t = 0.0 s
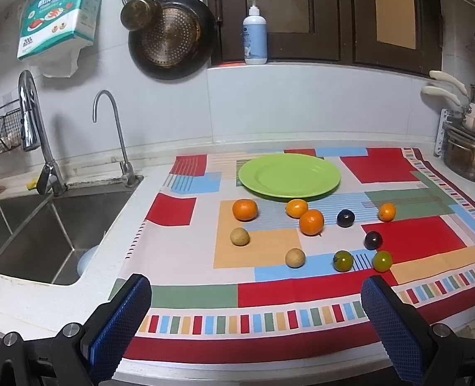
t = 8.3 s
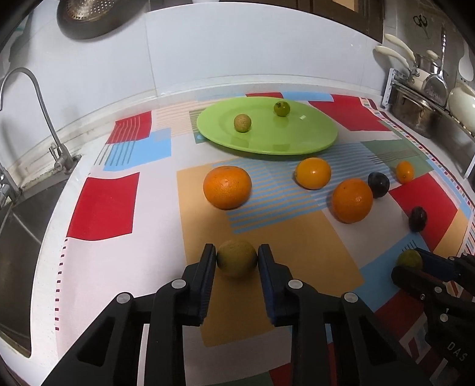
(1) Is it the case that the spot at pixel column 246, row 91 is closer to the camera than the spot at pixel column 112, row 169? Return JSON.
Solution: {"answer": false}
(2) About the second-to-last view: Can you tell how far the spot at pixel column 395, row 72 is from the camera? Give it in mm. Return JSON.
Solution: {"answer_mm": 597}
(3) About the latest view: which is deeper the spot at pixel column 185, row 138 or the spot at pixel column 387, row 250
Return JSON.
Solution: {"answer": "spot at pixel column 185, row 138"}
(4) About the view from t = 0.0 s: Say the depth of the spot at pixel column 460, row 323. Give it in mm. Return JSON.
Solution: {"answer_mm": 188}
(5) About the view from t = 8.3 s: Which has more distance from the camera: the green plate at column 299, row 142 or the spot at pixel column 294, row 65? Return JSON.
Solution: {"answer": "spot at pixel column 294, row 65"}
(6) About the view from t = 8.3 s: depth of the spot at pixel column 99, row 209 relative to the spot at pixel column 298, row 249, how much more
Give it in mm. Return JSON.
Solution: {"answer_mm": 30}
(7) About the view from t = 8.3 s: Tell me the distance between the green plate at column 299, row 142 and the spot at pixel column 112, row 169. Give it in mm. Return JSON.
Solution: {"answer_mm": 262}
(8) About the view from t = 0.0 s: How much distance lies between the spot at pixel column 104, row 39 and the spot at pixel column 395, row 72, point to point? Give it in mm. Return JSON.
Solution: {"answer_mm": 840}
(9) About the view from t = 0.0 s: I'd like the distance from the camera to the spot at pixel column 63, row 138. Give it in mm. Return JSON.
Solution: {"answer_mm": 668}
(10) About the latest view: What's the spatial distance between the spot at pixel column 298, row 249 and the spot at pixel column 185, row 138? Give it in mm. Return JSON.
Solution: {"answer_mm": 223}
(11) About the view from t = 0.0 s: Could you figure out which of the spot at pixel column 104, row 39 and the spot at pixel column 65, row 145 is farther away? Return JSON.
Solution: {"answer": "spot at pixel column 65, row 145"}
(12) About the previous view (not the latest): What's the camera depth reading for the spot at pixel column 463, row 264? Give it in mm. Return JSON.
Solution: {"answer_mm": 267}
